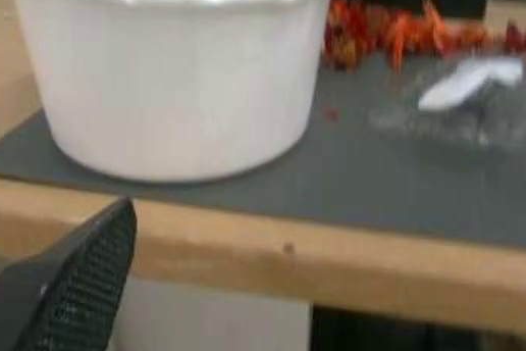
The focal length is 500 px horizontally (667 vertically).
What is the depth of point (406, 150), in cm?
36.5
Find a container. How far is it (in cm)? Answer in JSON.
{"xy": [173, 44], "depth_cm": 26.1}
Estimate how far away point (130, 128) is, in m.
0.29
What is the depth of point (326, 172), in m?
0.33
